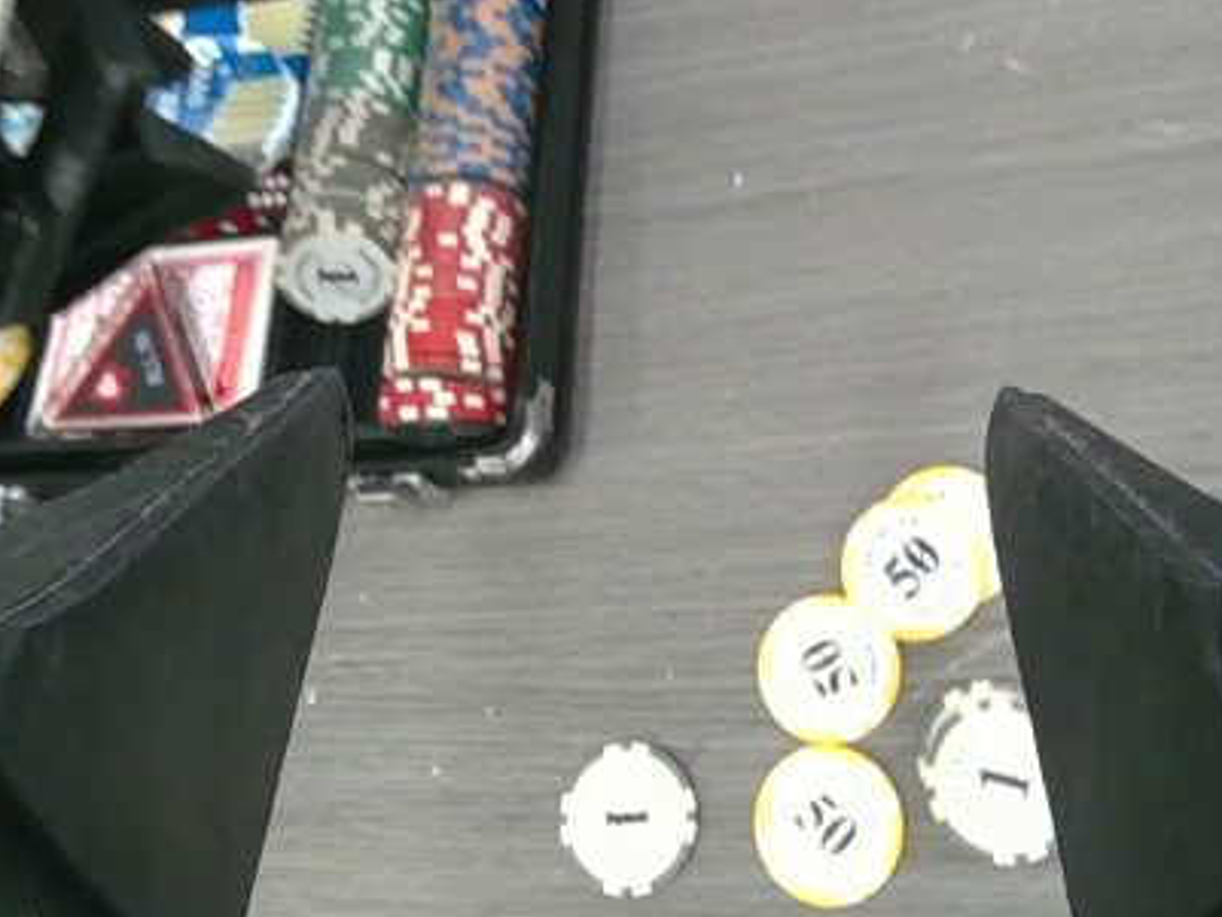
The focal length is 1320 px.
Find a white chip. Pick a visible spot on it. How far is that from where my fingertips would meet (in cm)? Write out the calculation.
Where the fingertips would meet: pixel (657, 418), depth: about 14.9 cm
White chip: pixel (626, 805), depth: about 36.5 cm
Forward = object depth - fingertip depth = 36.5 - 14.9 = 21.6 cm
Right of the fingertips: about -1.3 cm
Down from the fingertips: about 13.2 cm
Distance = sqrt(forward^2 + right^2 + down^2) = sqrt(21.6^2 + (-1.3)^2 + 13.2^2) = 25.3 cm
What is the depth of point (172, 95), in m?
0.47
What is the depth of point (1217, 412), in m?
0.36
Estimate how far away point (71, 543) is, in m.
0.10
